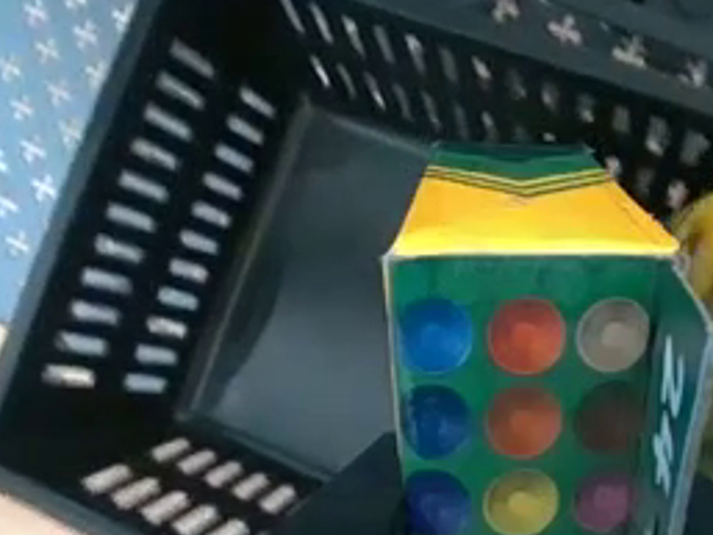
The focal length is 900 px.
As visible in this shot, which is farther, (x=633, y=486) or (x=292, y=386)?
(x=292, y=386)

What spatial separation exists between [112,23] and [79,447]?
110 millimetres

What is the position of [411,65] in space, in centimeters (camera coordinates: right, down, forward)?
(1.1, -3.9, 17.8)

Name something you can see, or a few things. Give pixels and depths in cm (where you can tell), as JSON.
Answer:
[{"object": "yellow-green crayon box", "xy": [528, 367], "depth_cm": 8.4}, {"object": "black mesh tray", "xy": [215, 228]}]

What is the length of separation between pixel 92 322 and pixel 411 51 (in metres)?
0.08

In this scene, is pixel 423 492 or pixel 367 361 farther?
pixel 367 361

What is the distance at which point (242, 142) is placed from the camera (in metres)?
0.21

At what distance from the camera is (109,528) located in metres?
0.17

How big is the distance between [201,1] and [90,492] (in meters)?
0.10

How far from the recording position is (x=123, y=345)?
7.68 inches

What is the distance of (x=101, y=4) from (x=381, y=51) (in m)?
0.09

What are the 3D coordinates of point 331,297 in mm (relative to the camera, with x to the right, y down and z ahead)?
(-5, 7, 213)

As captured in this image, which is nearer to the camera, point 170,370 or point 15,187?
point 170,370

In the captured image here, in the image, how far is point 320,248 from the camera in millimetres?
215

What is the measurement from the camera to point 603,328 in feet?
0.27

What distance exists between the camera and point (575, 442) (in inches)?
3.33

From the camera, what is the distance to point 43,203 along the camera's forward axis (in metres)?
0.24

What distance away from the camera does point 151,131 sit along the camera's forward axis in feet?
0.60
